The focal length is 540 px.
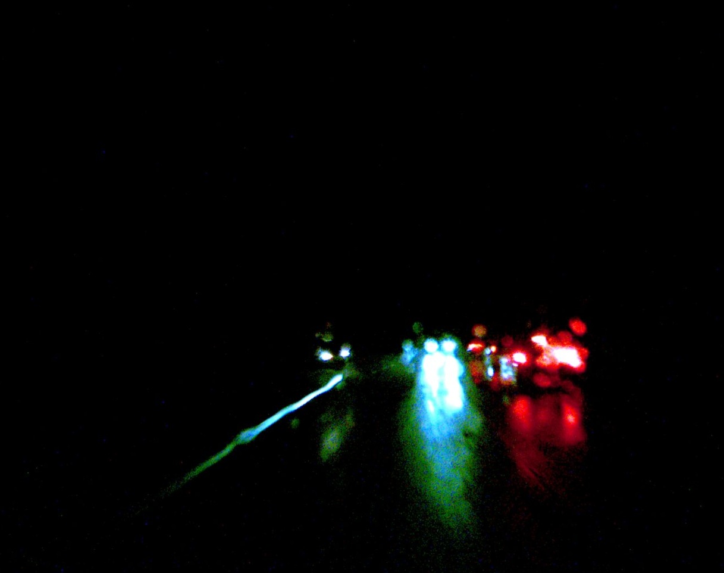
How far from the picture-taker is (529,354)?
15.5 metres

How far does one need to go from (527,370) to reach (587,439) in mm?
7500

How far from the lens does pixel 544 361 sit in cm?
1528

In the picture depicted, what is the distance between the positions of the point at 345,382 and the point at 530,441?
14.6 m

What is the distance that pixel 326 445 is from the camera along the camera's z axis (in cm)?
879

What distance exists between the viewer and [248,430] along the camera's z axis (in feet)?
33.1

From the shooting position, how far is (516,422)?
9908 millimetres

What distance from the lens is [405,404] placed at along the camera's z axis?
1364 centimetres

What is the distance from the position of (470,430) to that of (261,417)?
15.7 feet

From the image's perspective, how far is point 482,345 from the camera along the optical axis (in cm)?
3383

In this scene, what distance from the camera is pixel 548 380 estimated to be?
1521cm

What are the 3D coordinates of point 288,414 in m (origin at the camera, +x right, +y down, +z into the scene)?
(-1.73, 3.16, 12.83)

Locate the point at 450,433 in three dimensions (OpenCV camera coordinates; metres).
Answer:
(1.58, 2.62, 9.19)

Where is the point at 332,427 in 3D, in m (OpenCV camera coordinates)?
(-0.58, 2.95, 10.88)

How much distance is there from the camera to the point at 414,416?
37.3ft
